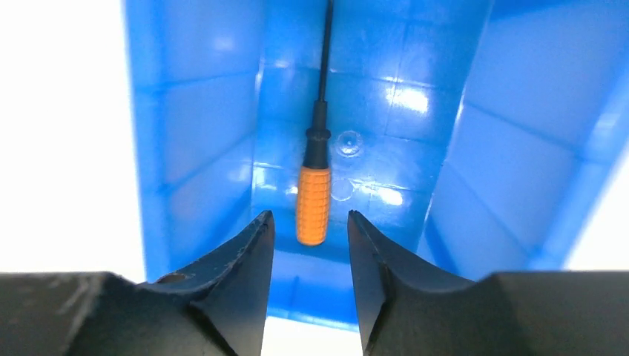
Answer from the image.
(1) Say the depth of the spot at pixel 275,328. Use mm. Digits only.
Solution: 282
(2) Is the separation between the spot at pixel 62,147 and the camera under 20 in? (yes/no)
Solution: yes
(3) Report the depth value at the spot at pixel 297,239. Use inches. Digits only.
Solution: 9.3
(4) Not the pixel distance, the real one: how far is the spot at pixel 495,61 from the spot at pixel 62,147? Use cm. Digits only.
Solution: 30.4
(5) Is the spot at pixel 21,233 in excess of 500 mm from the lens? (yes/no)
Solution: no
